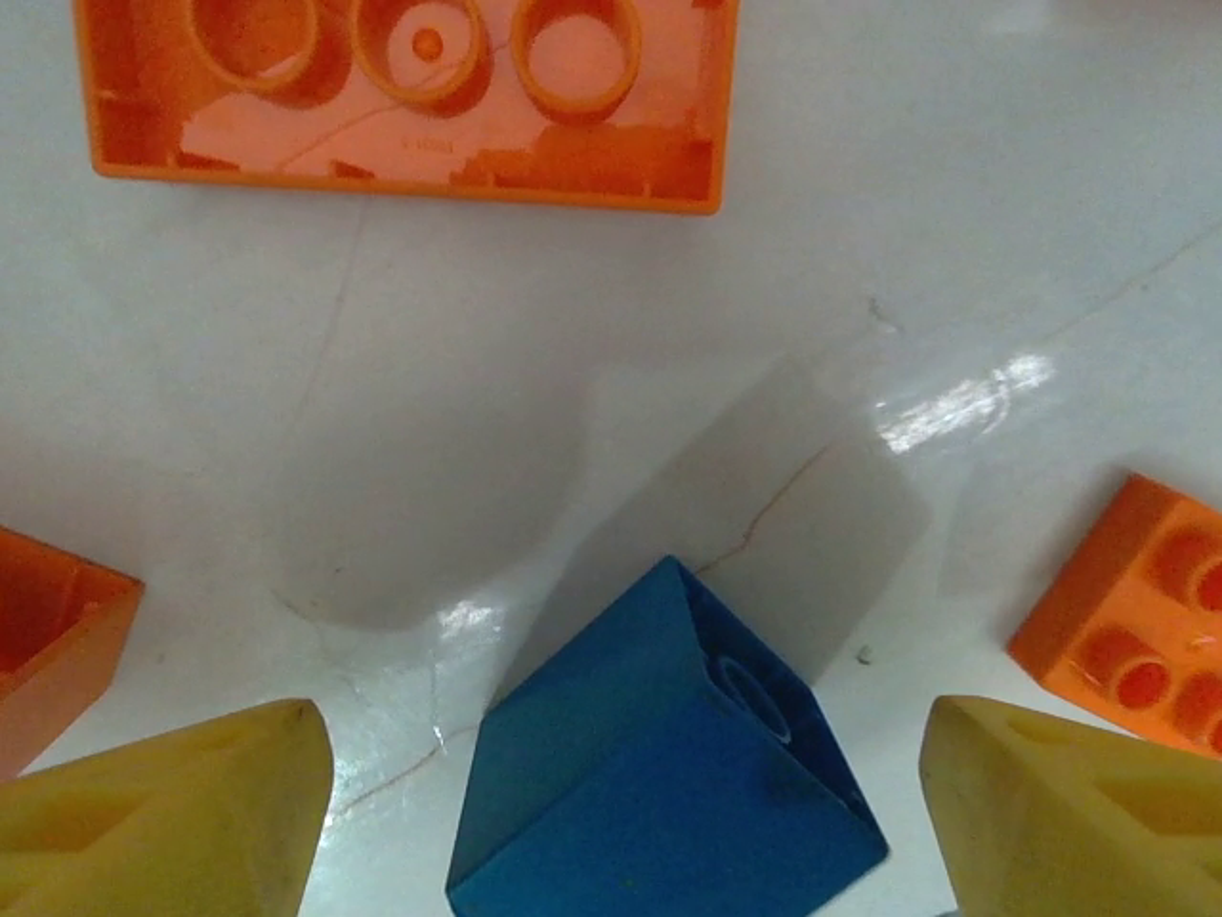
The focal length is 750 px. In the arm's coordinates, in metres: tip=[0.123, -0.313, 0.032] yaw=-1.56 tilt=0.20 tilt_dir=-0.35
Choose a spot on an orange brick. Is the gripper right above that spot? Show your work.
Orange brick: at (65, 606)
Where the gripper would land: (624, 736)
Offset right in the image ~ -0.072 m
Offset up in the image ~ 0.016 m
Image right, in the arm's axes = (cos(yaw), sin(yaw)) = (cos(-1.56), sin(-1.56)) = (0.011, -1.000)
Image up, in the arm's axes = (-sin(yaw), cos(yaw)) = (1.000, 0.011)
Move = offset right * image right + offset up * image up = -0.072 * (0.011, -1.000) + 0.016 * (1.000, 0.011) = (0.015, 0.072) m
Goal = tip + move = (0.123, -0.313) + (0.015, 0.072) = (0.138, -0.241) m
Distance to move = sqrt(0.015**2 + 0.072**2) = 0.074 m
Lined up (within 0.02 m)? 0.074 >= 0.02, so no
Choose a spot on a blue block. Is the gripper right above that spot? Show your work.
Blue block: at (663, 774)
Where the gripper would land: (624, 736)
Offset right in the image ~ 0.003 m
Offset up in the image ~ 0.006 m (measured parallel to the ground, though from here the point appears below the landing spot)
Image right, in the arm's axes = (cos(yaw), sin(yaw)) = (cos(-1.56), sin(-1.56)) = (0.011, -1.000)
Image up, in the arm's axes = (-sin(yaw), cos(yaw)) = (1.000, 0.011)
Move = offset right * image right + offset up * image up = 0.003 * (0.011, -1.000) + 0.006 * (1.000, 0.011) = (0.006, -0.003) m
Goal = tip + move = (0.123, -0.313) + (0.006, -0.003) = (0.129, -0.316) m
Distance to move = sqrt(0.006**2 + (-0.003)**2) = 0.007 m
Lined up (within 0.02 m)? 0.007 < 0.02, so yes
